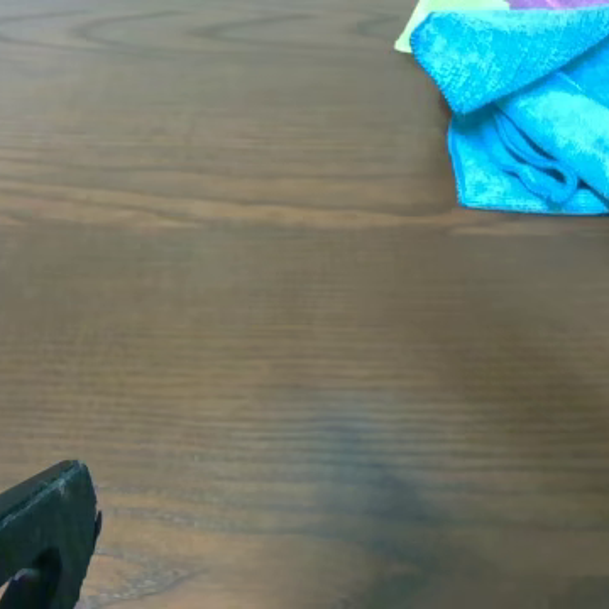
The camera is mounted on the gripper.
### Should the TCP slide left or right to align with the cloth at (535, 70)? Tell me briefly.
Horizontally, the cloth at (535, 70) is offset from the gripper to the right.

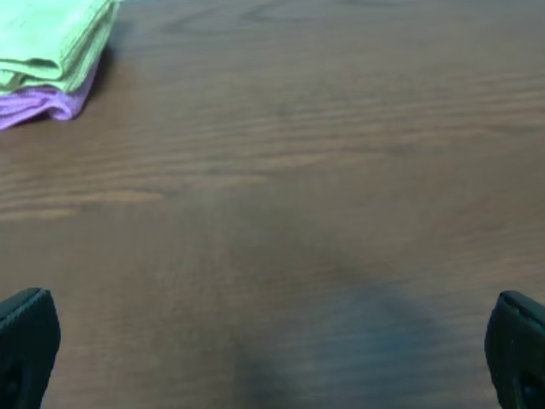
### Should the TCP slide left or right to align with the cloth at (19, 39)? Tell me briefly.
Horizontally, the cloth at (19, 39) is offset from the gripper to the left.

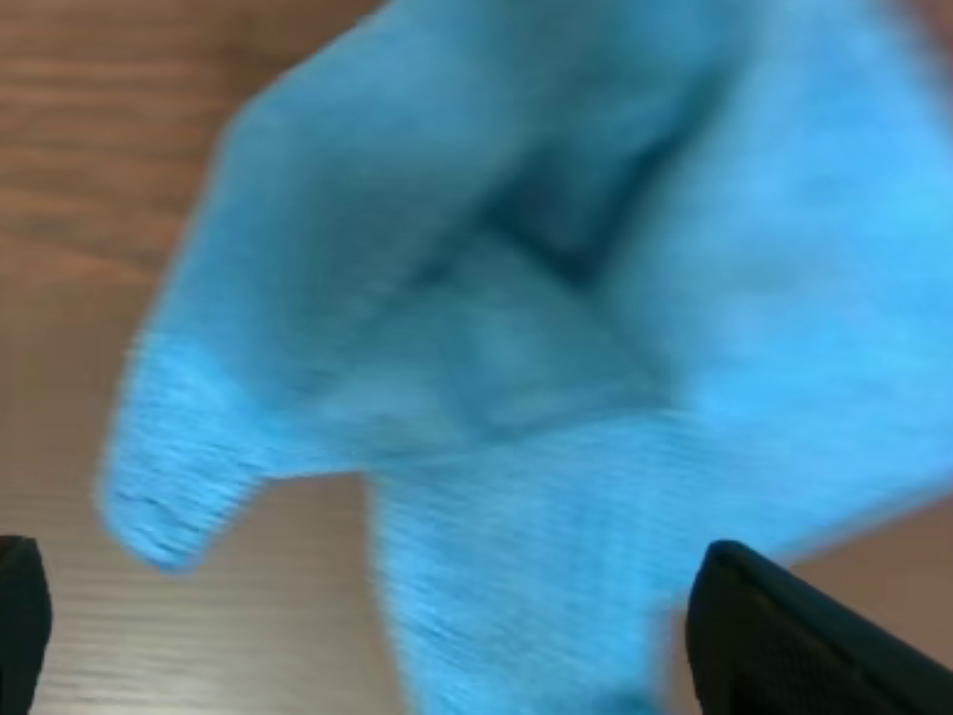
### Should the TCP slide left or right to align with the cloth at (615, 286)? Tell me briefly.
Horizontally, the cloth at (615, 286) is offset from the gripper to the right.

